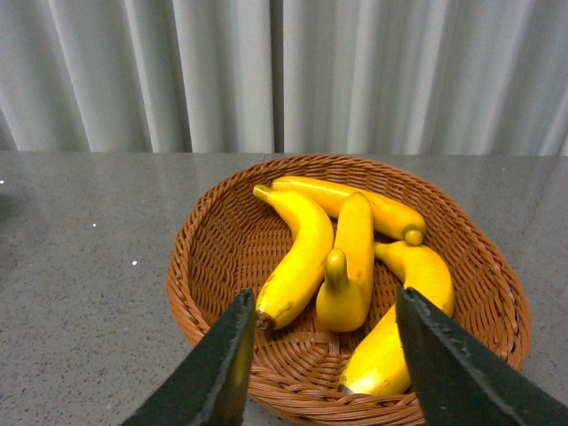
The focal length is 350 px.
Question: What's the distance from my viewpoint to the point at <119, 77> in cm? Return JSON.
Answer: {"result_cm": 62.6}

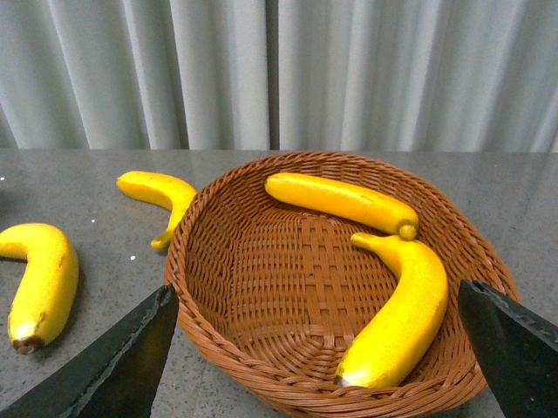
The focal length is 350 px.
Question: What's the distance from my viewpoint to the point at <358, 232> in cm? Return JSON.
Answer: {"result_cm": 38.7}

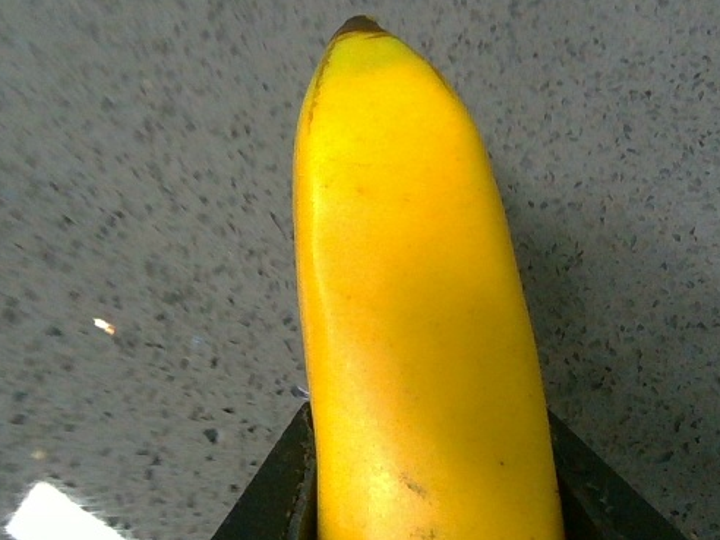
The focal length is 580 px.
Question: What's the distance from my viewpoint to the point at <433, 332> in cm? Return JSON.
Answer: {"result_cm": 7.3}

